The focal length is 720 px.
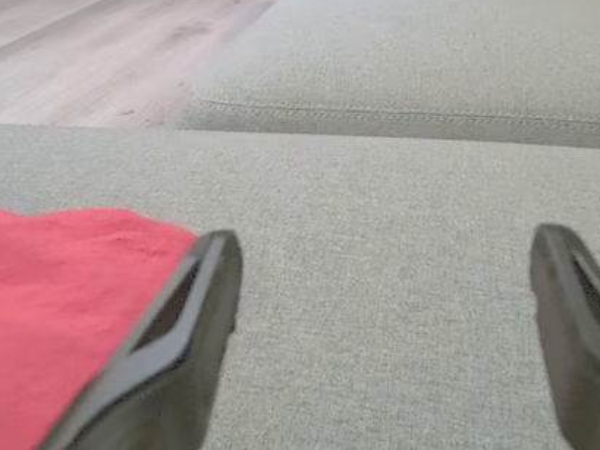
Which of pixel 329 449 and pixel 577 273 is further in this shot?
pixel 329 449

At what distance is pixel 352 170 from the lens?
1.384 feet

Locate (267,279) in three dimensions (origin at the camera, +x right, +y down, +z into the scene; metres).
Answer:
(-0.013, 0.023, 0.320)

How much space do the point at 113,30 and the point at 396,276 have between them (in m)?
2.05

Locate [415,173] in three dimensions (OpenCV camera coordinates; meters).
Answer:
(0.068, -0.030, 0.415)

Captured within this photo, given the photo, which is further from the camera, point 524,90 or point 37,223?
point 524,90

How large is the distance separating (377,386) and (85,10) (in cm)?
236.6

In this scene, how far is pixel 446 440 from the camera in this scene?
0.24 meters

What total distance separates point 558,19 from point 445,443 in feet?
2.19

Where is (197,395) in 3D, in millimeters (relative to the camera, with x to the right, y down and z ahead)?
(-12, 20, 88)

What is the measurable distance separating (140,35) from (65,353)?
2.00 m

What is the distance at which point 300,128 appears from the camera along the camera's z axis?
2.168 feet

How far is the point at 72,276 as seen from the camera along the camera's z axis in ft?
0.89

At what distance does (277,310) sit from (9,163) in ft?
0.77

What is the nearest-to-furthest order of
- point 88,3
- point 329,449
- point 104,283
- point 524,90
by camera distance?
point 329,449 → point 104,283 → point 524,90 → point 88,3

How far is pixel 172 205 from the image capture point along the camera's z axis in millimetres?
381

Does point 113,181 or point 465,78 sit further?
point 465,78

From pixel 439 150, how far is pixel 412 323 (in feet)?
0.63

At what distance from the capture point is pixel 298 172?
419 millimetres

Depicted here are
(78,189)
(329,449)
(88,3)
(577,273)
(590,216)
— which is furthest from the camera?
(88,3)

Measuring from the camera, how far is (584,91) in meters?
0.62

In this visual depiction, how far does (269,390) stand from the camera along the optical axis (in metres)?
0.26

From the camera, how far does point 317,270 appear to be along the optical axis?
0.32 metres
